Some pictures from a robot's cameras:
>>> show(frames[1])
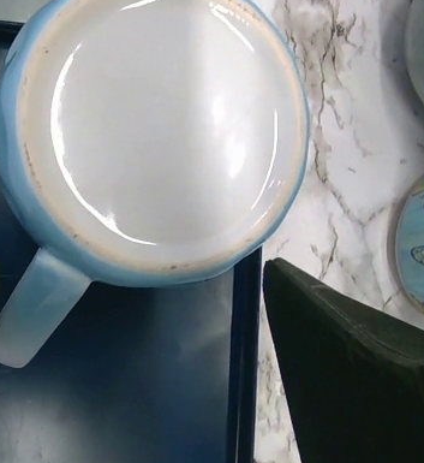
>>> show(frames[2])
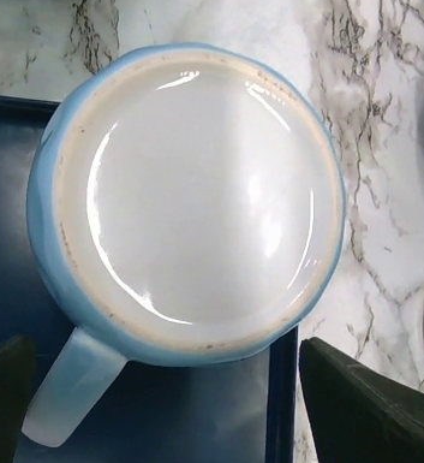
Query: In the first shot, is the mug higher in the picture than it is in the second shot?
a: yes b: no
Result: a
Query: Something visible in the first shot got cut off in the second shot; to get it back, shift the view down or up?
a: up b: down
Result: b
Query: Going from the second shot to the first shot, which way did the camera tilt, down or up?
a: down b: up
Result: a
